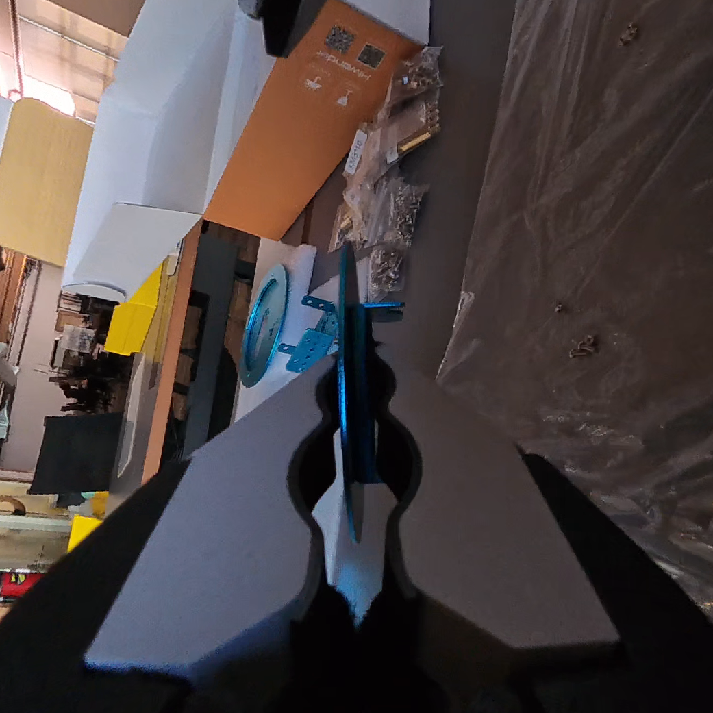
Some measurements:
quick check: the spot at x=181, y=159 or the spot at x=620, y=440 closer to cam?
A: the spot at x=181, y=159
B: the spot at x=620, y=440
Answer: B: the spot at x=620, y=440
quick check: the spot at x=545, y=698 or the spot at x=614, y=136 closer to cam?
A: the spot at x=545, y=698
B: the spot at x=614, y=136
Answer: A: the spot at x=545, y=698
quick check: the spot at x=128, y=453 or the spot at x=528, y=64 closer to cam?
A: the spot at x=128, y=453
B: the spot at x=528, y=64
Answer: B: the spot at x=528, y=64
How far away does the spot at x=529, y=358 sit from the point where this was shot?
A: 23.9 cm
B: 5.2 cm
C: 11.1 cm
D: 51.4 cm
Answer: A: 23.9 cm
If I drew a straight line from the spot at x=545, y=698 to the spot at x=614, y=136, how long would it be?
A: 15.6 cm
B: 22.8 cm
Answer: B: 22.8 cm
